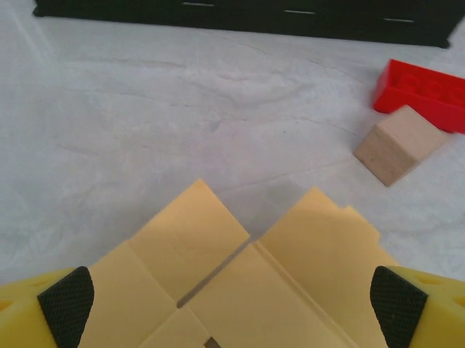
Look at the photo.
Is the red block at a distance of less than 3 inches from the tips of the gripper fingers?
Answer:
no
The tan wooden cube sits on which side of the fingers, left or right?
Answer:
right
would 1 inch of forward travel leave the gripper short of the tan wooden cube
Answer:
yes
